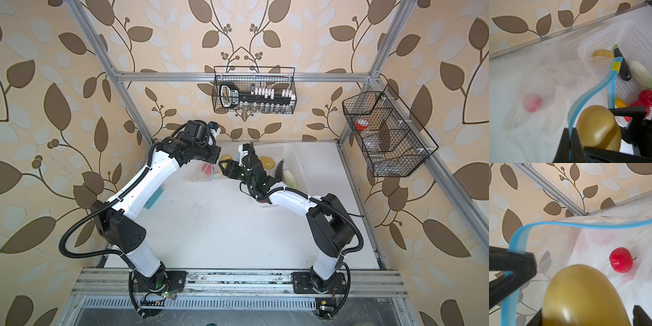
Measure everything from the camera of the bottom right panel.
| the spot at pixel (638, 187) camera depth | 0.403 m |
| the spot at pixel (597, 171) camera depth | 0.435 m |
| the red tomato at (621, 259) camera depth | 0.296 m |
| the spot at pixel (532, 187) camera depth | 0.627 m |
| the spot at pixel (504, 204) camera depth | 0.573 m |
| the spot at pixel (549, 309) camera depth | 0.078 m |
